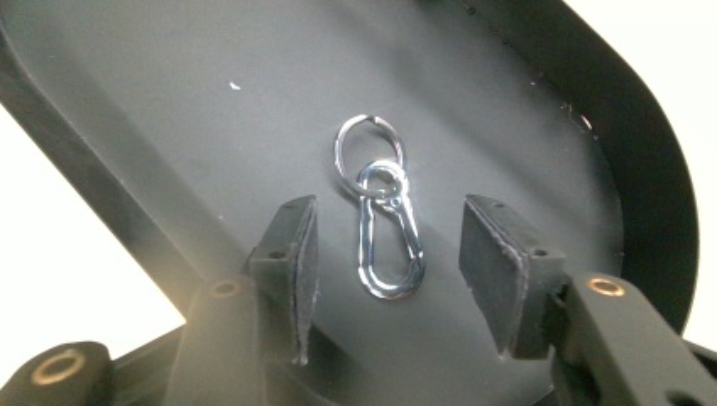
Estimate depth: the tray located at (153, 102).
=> around 142 mm
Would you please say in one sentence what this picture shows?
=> The picture shows a gripper's open jaws around a silver carabiner clip and ring resting in a dark tray.
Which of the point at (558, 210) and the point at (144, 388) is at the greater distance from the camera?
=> the point at (558, 210)
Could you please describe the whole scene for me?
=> A shiny silver carabiner clip with a round metal ring attached lies in a dark tray with raised edges. The two dark jaws of a gripper reach in from the bottom of the view, one on either side of the clip. The surface outside the tray looks bright white.
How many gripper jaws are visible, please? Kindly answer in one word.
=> Two
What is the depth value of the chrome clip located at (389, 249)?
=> around 137 mm
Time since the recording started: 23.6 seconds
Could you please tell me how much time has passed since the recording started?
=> 23.6 seconds
